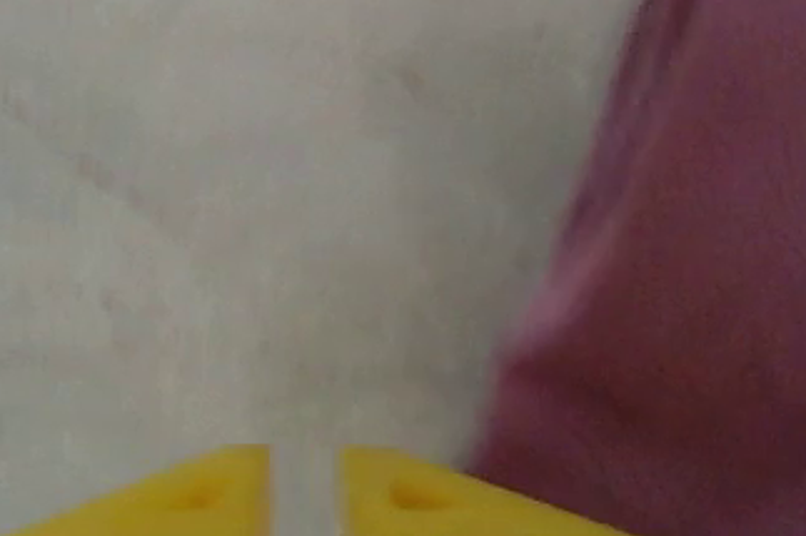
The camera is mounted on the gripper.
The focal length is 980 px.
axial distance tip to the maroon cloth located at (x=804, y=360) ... 2.4 cm
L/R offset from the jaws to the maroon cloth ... Right: 6.0 cm
